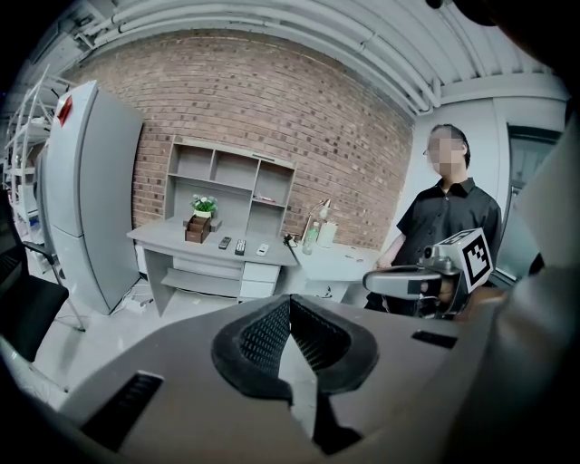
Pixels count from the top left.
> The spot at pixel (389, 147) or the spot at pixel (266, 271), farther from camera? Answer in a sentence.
Between the spot at pixel (389, 147) and the spot at pixel (266, 271), the greater distance from the camera belongs to the spot at pixel (389, 147).
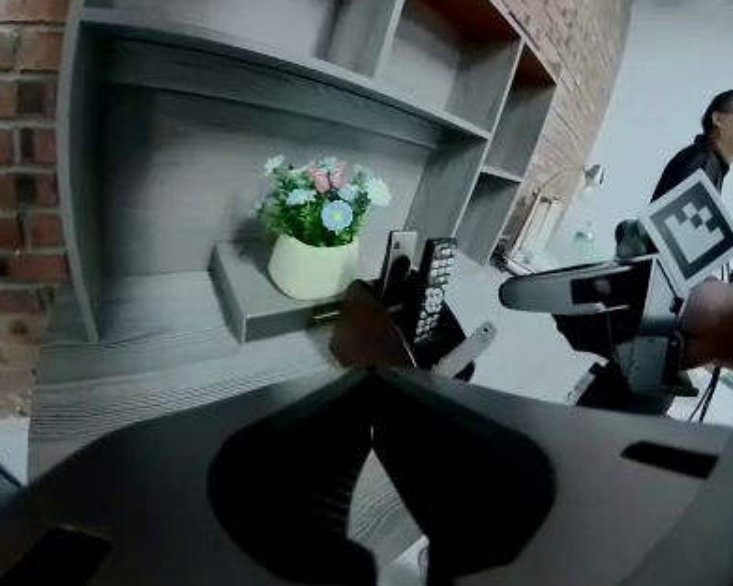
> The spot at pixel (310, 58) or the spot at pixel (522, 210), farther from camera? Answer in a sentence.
Between the spot at pixel (310, 58) and the spot at pixel (522, 210), the greater distance from the camera belongs to the spot at pixel (522, 210).
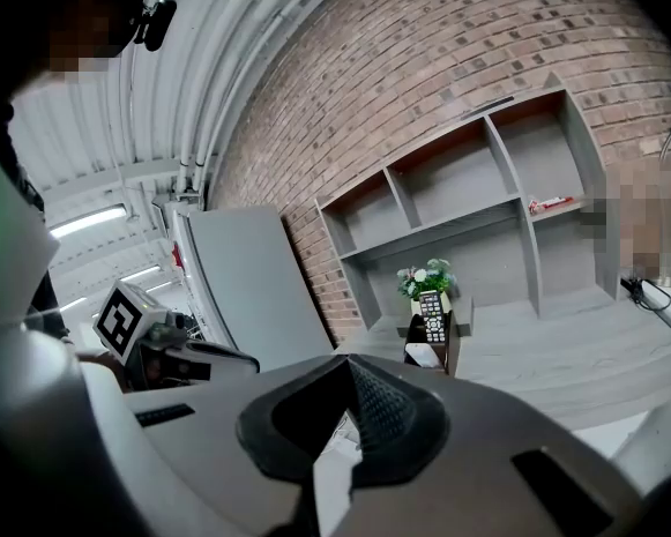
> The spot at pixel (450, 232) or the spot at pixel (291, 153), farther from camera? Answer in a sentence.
Between the spot at pixel (450, 232) and the spot at pixel (291, 153), the greater distance from the camera belongs to the spot at pixel (291, 153).
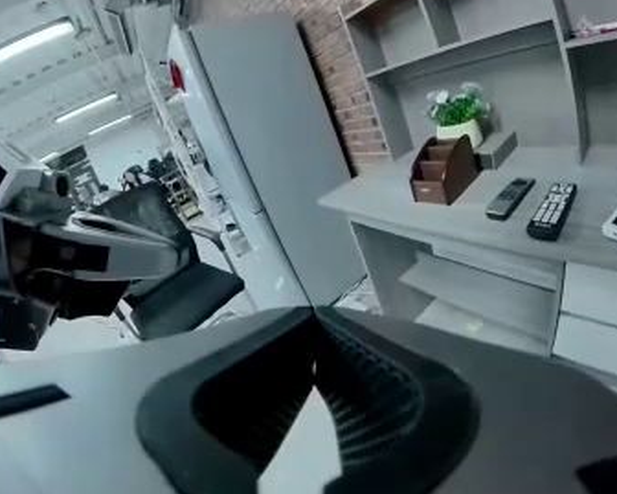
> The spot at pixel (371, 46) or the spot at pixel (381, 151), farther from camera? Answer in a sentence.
Between the spot at pixel (371, 46) and the spot at pixel (381, 151), the greater distance from the camera belongs to the spot at pixel (381, 151).
